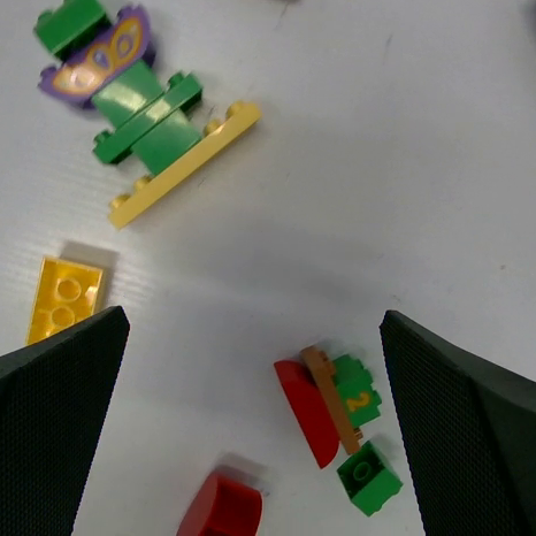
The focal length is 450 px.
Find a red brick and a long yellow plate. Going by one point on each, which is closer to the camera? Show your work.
Red brick: at (306, 413), depth ≈ 26.8 cm
Long yellow plate: at (185, 163), depth ≈ 23.1 cm
Depths: 23.1 < 26.8
Closer to the camera: long yellow plate
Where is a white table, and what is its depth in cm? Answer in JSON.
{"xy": [421, 157], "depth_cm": 28.0}
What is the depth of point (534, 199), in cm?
29.6
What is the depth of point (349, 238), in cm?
28.3
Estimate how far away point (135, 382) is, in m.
0.281
